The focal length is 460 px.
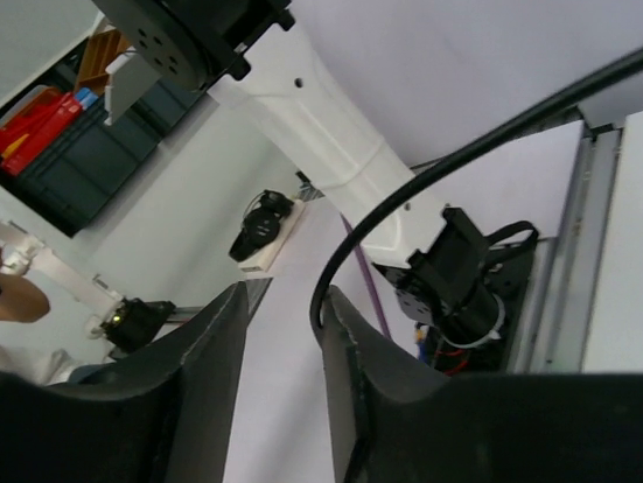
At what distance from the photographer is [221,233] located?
243.2cm

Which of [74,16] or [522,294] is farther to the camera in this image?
[74,16]

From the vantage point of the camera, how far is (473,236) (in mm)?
378

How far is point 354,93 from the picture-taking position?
2.313 feet

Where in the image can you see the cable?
(490, 144)

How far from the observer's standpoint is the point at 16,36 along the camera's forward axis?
6.297 ft

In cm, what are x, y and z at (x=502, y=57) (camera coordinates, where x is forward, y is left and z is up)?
(56.5, -22.1, 22.5)

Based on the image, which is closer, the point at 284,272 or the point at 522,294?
the point at 522,294

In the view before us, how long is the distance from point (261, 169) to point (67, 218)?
109.8 cm

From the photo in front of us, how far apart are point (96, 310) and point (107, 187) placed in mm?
1243

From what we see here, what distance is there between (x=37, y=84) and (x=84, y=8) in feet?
1.501

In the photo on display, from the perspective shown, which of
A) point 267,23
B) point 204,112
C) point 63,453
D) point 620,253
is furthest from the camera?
point 204,112

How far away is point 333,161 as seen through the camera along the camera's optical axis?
311 mm

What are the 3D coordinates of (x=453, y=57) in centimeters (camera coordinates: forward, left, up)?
(59.1, -16.9, 23.6)

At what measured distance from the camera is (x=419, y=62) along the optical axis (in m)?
0.616

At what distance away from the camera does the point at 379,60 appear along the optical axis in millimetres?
638

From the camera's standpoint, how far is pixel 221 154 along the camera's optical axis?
97.63 inches

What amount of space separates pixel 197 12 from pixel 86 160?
1971 mm
